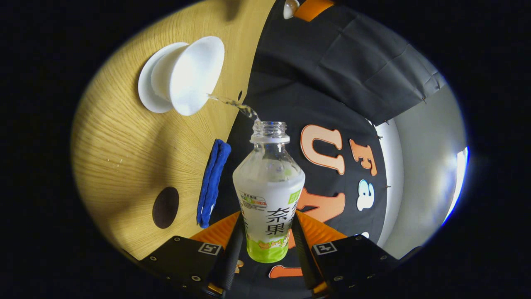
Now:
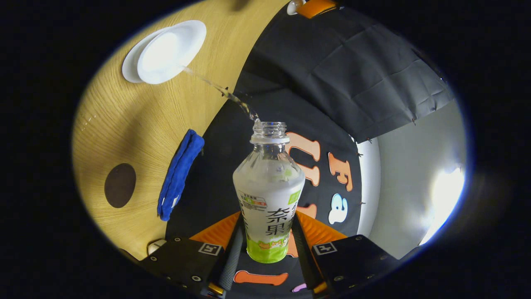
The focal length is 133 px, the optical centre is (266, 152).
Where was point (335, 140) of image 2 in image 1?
[354, 126]
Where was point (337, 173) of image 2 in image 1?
[361, 159]
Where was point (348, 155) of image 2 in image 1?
[368, 140]
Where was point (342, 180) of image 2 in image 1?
[366, 166]
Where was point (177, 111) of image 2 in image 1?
[204, 126]
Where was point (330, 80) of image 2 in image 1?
[338, 67]
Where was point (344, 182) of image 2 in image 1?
[368, 167]
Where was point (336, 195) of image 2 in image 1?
[362, 181]
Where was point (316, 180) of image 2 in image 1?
[342, 168]
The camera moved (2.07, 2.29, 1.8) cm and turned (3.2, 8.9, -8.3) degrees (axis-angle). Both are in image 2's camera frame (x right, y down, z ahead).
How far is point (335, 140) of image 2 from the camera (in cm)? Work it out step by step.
Same point in image 1: (354, 126)
Lens distortion: too large to triangulate
Depth ≈ 91.3 cm
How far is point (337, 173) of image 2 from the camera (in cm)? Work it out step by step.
Same point in image 1: (361, 159)
Lens distortion: too large to triangulate
Depth ≈ 78.5 cm
